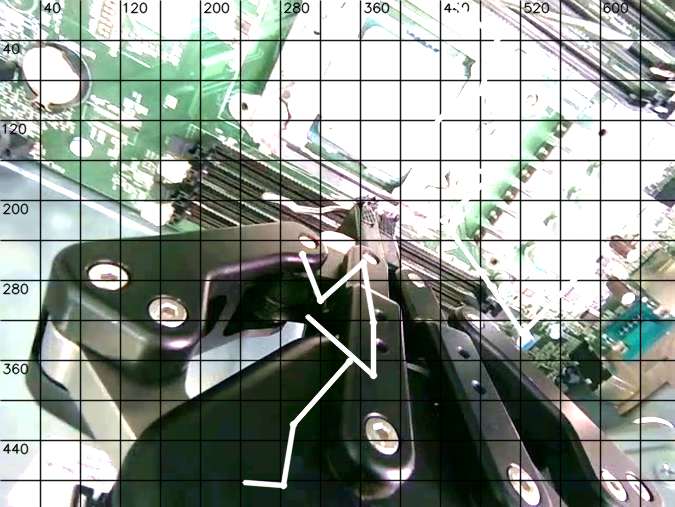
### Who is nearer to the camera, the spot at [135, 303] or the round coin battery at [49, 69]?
spot at [135, 303]

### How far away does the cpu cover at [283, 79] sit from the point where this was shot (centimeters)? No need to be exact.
15

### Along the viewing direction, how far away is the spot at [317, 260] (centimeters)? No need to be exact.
11

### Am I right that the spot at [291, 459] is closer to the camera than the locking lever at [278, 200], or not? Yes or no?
Yes.

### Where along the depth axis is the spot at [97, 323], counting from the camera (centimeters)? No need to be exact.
7

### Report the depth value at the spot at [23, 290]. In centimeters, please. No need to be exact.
19

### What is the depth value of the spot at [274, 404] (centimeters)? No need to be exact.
7

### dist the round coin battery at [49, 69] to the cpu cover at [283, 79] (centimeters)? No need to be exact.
9

